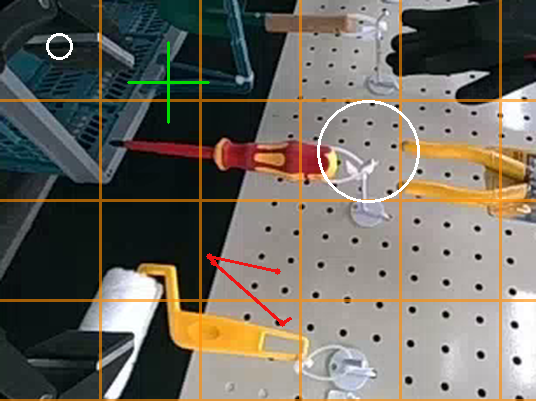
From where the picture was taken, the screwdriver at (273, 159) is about 30.5 centimetres away.
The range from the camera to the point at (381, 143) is 40.8 centimetres.
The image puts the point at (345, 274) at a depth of 34.9 centimetres.
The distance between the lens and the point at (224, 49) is 55.6 centimetres.
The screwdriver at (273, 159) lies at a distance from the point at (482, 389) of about 25.2 centimetres.
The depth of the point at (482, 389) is 28.6 centimetres.
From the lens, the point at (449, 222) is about 35.4 centimetres away.
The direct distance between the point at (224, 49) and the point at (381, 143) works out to 28.5 centimetres.
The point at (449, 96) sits 42.4 centimetres from the camera.
